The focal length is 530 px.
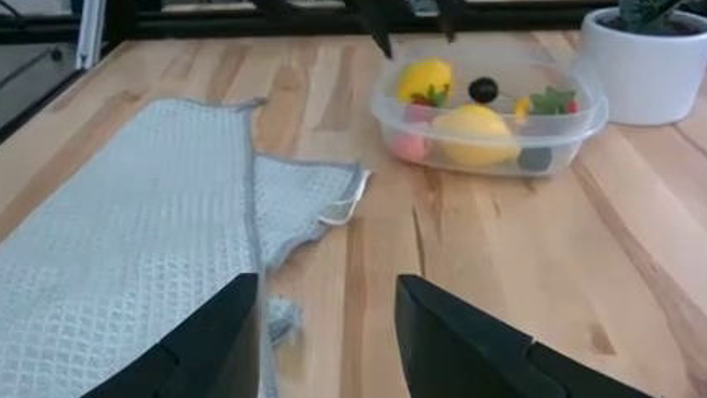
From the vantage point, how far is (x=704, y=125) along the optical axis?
47.1 centimetres

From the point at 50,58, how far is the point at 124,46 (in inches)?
3.75

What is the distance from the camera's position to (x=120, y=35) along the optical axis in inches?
27.42

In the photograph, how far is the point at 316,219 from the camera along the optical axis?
0.35m

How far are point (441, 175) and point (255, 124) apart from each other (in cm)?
17.6

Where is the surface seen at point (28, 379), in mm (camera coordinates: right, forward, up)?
(-139, 213, -77)

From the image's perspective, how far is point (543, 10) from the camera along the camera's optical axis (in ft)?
2.33

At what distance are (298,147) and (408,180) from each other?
0.10m

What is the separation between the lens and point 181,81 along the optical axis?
57.4 cm

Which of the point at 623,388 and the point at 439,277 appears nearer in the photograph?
the point at 623,388

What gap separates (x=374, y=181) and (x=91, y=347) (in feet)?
0.74

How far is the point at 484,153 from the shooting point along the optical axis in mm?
382

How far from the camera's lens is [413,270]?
0.31 m

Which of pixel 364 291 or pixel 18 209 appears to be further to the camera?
pixel 18 209

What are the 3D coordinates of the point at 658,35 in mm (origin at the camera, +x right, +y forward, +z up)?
(244, 462, 132)

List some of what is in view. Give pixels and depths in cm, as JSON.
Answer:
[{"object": "dark berry", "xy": [484, 89], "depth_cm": 48.3}, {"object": "yellow lemon", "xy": [474, 132], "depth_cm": 37.2}, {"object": "tupperware", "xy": [582, 134], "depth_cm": 38.0}]

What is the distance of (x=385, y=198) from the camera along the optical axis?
37.6cm

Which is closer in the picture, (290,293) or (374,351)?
(374,351)
